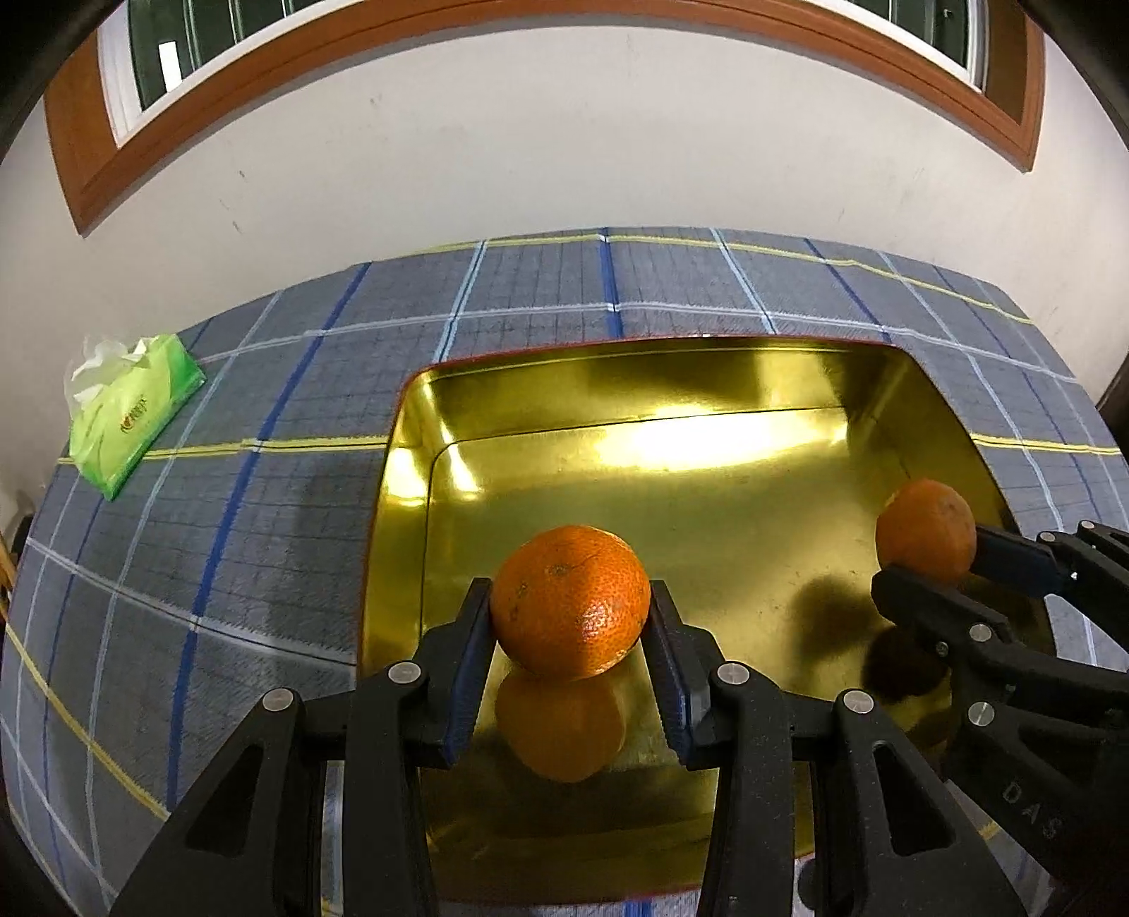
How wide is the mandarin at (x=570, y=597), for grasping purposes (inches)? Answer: 1.6 inches
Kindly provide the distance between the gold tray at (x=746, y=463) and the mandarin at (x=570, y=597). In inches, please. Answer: 5.0 inches
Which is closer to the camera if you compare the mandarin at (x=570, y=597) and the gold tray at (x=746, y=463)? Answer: The mandarin
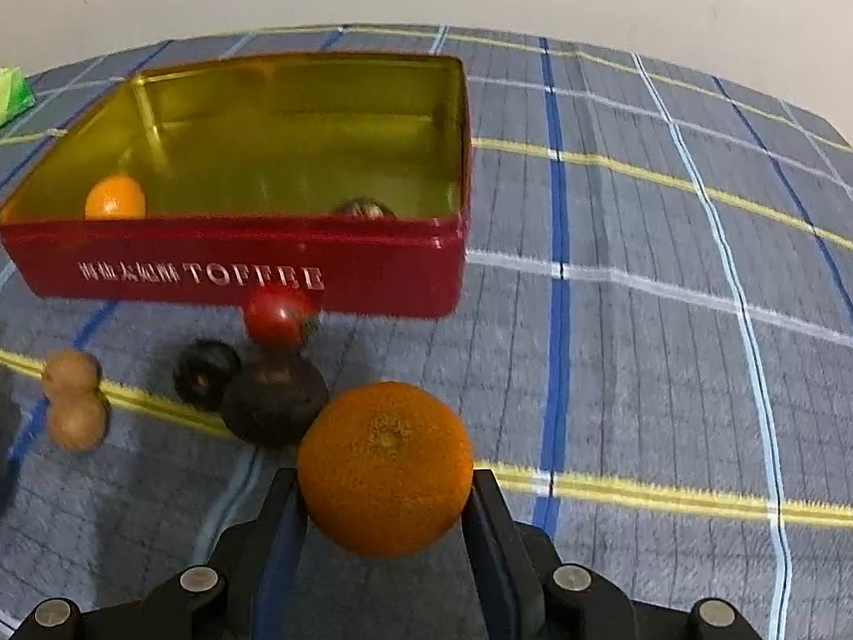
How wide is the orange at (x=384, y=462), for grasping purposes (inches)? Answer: 1.5 inches
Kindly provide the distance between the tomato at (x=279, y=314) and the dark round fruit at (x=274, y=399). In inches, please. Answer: 1.6 inches
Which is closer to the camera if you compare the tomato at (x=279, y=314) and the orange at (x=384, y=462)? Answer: The orange
